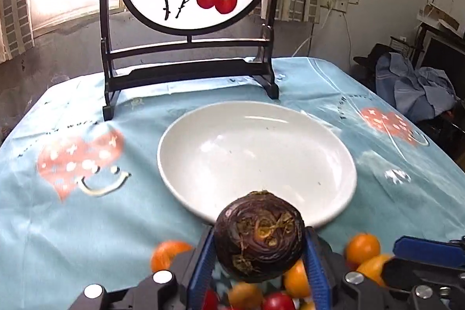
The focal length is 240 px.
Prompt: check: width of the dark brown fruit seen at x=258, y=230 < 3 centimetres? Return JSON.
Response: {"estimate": false}

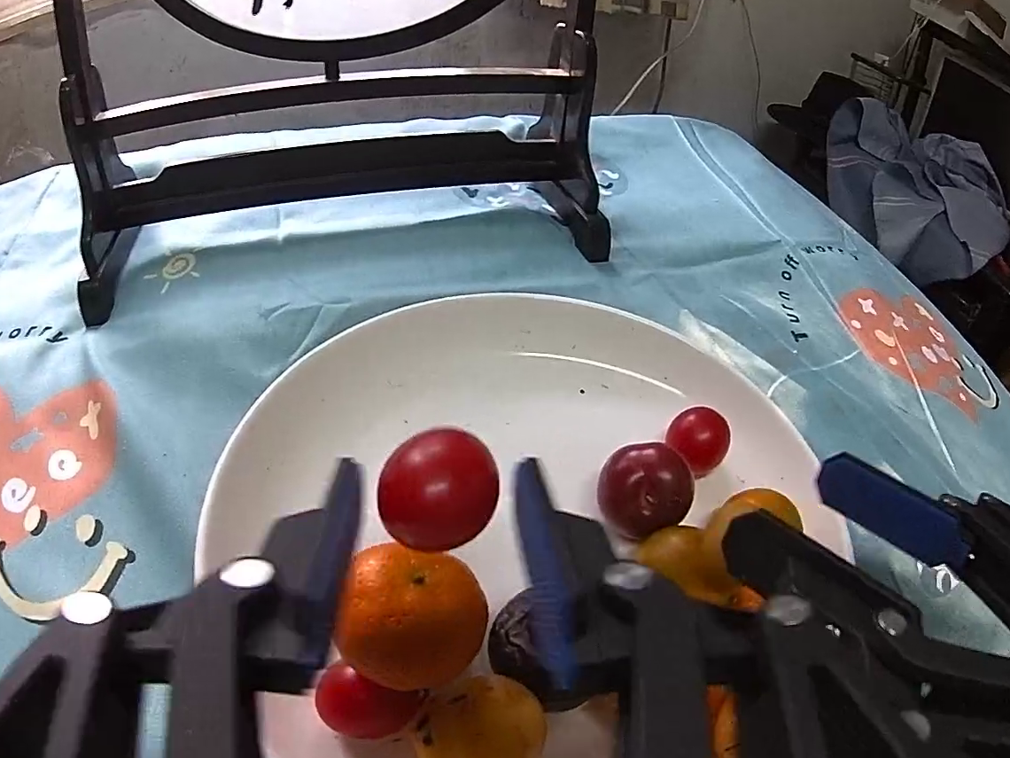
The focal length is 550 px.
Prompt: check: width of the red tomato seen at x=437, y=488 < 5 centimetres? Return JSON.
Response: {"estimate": true}

